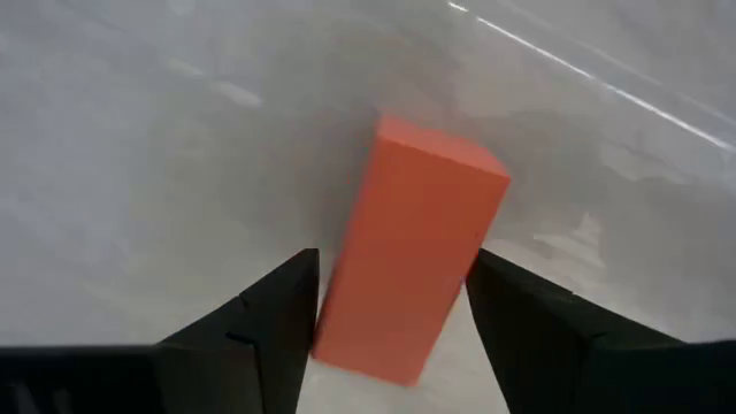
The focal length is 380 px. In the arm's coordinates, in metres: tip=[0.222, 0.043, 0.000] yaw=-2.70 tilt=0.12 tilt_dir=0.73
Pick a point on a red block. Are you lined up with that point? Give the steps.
Red block: pixel (412, 247)
Where the gripper would land: (402, 269)
Error right in the picture ≈ 0.002 m
Error up in the picture ≈ 0.019 m
Picture right, in the arm's axes = (cos(yaw), sin(yaw)) = (cos(-2.70), sin(-2.70)) = (-0.904, -0.427)
Picture up, in the arm's axes = (-sin(yaw), cos(yaw)) = (0.427, -0.904)
Move = error right × picture right + error up × picture up = 0.002 × (-0.904, -0.427) + 0.019 × (0.427, -0.904) = (0.006, -0.018) m
Goal = tip + move = (0.222, 0.043) + (0.006, -0.018) = (0.228, 0.025) m
Length of the move = √(0.006² + (-0.018)²) = 0.019 m
Lined up (within 0.02 m)? 0.019 < 0.02, so yes
